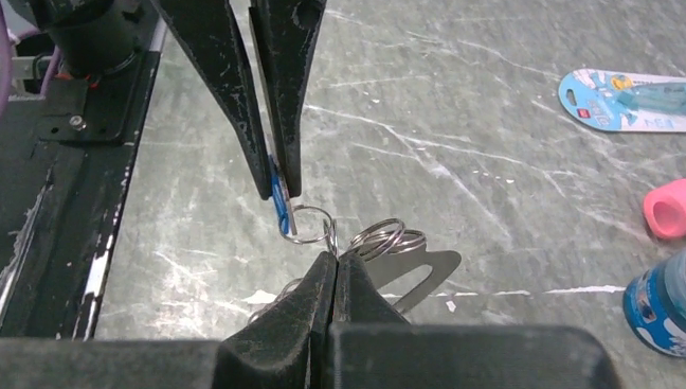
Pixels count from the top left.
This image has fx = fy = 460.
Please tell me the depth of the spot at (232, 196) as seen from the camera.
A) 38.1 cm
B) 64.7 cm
A
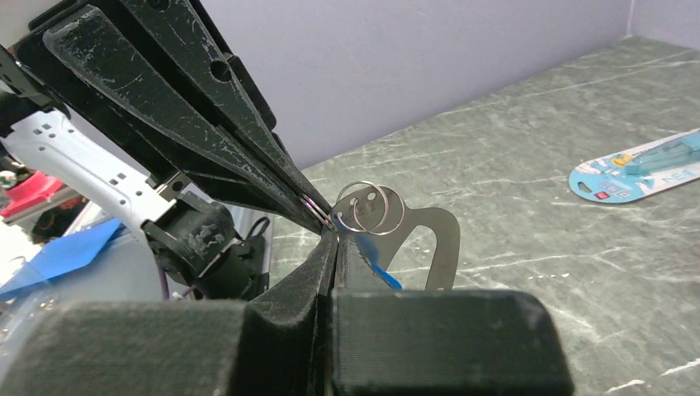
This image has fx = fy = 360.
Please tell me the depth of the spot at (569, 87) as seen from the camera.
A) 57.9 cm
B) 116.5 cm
A
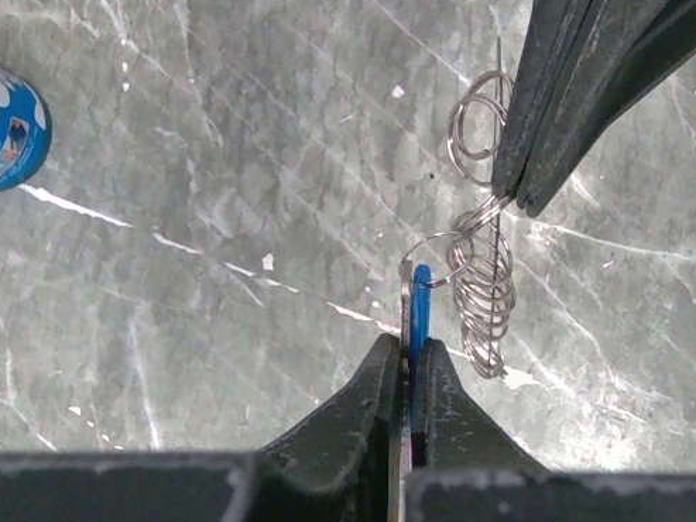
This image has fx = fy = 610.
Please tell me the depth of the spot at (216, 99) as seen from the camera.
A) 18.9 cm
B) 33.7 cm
B
